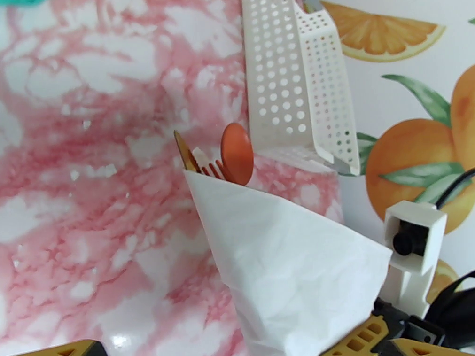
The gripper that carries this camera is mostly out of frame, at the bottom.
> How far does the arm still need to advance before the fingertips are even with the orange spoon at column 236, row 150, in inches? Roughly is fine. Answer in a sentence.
For the fingertips to be even with the orange spoon at column 236, row 150, the arm must advance 6 inches.
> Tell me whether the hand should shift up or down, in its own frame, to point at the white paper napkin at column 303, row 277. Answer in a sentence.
For pointing at the white paper napkin at column 303, row 277, the required vertical shift in the gripper's own frame is down.
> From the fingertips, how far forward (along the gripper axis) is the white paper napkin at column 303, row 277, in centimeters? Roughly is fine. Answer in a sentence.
The remaining forward travel before the fingers are even with the white paper napkin at column 303, row 277 is 6 centimeters.
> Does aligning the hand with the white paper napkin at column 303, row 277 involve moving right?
yes
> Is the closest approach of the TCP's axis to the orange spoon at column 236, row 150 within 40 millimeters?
yes
